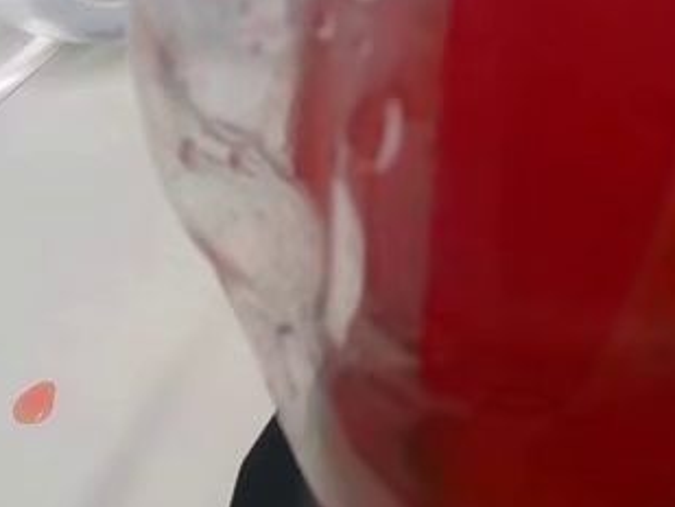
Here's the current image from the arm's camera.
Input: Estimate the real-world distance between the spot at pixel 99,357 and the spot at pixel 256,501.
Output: 5.2 inches.
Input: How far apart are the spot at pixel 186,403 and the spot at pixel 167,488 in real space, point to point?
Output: 0.7 inches.
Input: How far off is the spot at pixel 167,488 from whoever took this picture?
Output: 6.7 inches.
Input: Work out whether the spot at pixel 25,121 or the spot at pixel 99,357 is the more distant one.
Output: The spot at pixel 25,121.
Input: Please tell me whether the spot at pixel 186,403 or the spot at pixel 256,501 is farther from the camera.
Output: The spot at pixel 186,403.
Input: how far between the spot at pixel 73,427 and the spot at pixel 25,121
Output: 4.6 inches.
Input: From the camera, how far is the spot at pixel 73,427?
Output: 7.3 inches.
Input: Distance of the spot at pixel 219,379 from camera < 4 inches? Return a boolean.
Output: False
